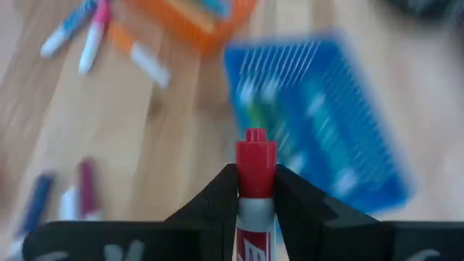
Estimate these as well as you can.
If the end effector should aim straight at the red cap, what in-plane move is needed in mm? left by 2mm, up by 13mm
Tell me how far into the scene the red cap sits, measured from the camera. Measure in mm. 95mm
